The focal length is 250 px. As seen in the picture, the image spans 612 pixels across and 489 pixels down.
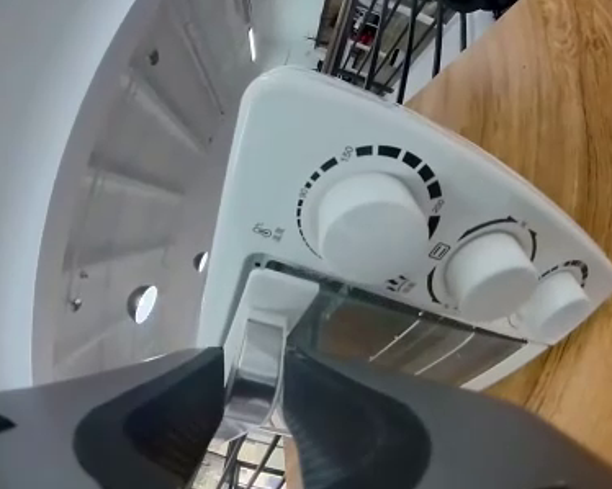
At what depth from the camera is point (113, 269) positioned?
3.366 m

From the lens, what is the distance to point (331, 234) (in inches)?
3.00

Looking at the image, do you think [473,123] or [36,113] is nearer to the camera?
[473,123]

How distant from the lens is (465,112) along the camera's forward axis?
355 millimetres

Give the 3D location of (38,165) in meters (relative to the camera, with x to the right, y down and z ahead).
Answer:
(-1.394, -0.412, 0.802)

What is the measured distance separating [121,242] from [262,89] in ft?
14.893

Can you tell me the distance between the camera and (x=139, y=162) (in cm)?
327.1

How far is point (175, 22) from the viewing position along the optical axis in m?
2.515

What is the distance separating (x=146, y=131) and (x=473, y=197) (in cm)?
431.9

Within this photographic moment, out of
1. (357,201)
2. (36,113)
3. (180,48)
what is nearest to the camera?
(357,201)

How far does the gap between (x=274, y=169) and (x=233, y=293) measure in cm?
7.4

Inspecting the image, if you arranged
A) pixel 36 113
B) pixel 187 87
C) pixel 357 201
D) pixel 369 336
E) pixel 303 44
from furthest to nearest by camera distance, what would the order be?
pixel 303 44, pixel 187 87, pixel 36 113, pixel 369 336, pixel 357 201

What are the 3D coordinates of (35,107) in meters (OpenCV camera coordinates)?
(-1.507, -0.794, 0.765)

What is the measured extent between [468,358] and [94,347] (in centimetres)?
501.8

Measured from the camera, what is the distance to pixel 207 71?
12.590 ft

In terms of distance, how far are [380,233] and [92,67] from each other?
1599mm

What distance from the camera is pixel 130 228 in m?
3.552

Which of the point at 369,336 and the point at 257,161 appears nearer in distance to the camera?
the point at 257,161

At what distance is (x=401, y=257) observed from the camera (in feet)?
0.333

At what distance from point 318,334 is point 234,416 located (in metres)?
0.061

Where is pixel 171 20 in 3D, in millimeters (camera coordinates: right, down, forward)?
(-1778, -3256, 2409)

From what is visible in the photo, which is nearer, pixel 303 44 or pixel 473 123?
pixel 473 123

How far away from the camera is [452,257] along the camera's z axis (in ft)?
0.322
